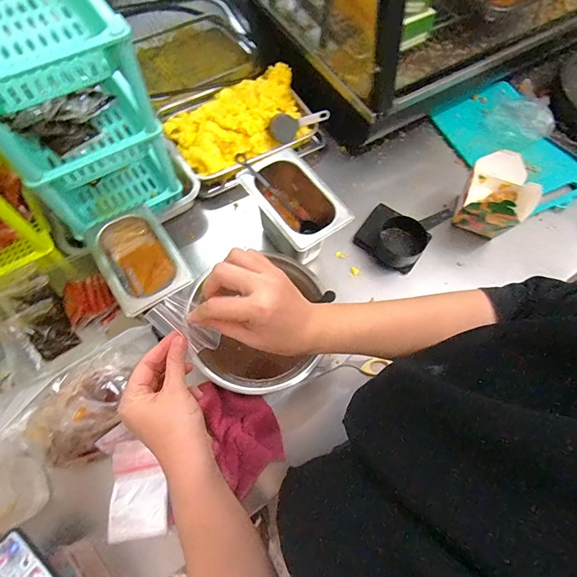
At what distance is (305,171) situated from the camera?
0.60 metres

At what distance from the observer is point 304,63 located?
0.75 m

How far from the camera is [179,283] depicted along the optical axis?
546mm

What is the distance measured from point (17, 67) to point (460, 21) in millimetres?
830

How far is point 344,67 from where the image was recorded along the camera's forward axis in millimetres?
722

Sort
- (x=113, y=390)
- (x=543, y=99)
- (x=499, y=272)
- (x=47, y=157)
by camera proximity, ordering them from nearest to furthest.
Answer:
(x=113, y=390) < (x=47, y=157) < (x=499, y=272) < (x=543, y=99)

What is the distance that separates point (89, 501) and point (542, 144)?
3.645 ft

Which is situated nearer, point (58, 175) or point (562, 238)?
point (58, 175)

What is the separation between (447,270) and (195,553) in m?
0.61

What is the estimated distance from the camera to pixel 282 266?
61.7 centimetres

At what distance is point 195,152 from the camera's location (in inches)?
27.42

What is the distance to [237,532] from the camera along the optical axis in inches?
12.32

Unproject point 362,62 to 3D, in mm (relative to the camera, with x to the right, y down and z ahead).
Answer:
(145, -442, 694)

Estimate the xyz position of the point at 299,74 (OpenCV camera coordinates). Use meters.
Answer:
(0.024, -0.476, 0.790)

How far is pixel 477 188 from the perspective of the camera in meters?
0.72

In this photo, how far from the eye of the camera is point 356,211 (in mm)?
756

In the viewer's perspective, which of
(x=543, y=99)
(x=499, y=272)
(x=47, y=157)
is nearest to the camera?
(x=47, y=157)

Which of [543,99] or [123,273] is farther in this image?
[543,99]

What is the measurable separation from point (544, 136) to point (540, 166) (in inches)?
2.95

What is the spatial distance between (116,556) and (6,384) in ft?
0.95

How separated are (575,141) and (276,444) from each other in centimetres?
92.1

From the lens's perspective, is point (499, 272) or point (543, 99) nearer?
point (499, 272)

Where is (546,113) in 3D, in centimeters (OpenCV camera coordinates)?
(57.9, -39.4, 79.8)
